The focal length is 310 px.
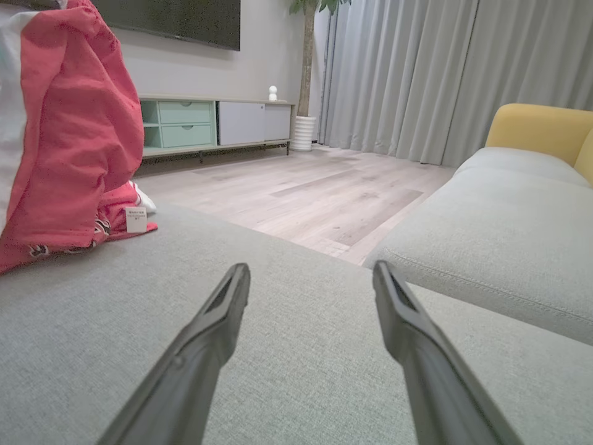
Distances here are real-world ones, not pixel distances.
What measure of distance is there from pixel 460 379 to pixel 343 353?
181 millimetres

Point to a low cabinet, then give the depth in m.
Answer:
(207, 123), 2.303 m

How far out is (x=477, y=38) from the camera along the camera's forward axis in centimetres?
288.9

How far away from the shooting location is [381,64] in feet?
11.38

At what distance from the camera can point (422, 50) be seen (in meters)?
3.18

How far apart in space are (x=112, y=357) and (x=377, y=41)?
3.97m

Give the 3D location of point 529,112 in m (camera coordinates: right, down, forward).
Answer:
(1.665, -0.793, 2.146)

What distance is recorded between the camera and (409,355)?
0.237 ft

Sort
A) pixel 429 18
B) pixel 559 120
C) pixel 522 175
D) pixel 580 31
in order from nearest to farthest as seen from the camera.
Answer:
pixel 522 175 < pixel 559 120 < pixel 580 31 < pixel 429 18

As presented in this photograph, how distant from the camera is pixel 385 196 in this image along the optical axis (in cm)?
204.8

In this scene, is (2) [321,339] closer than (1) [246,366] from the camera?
No

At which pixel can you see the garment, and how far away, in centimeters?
(52, 123), 30.7 centimeters

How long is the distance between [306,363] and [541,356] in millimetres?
208

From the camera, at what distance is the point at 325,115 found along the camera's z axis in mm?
3992

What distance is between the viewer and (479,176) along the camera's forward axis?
41.86 inches

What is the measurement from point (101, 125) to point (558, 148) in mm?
2666

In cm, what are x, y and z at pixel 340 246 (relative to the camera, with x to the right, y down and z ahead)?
(18.7, 10.3, 129.7)

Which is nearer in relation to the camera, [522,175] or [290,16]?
[522,175]

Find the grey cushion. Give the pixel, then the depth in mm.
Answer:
(96, 359), 213 mm

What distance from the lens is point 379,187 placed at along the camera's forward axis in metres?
2.26
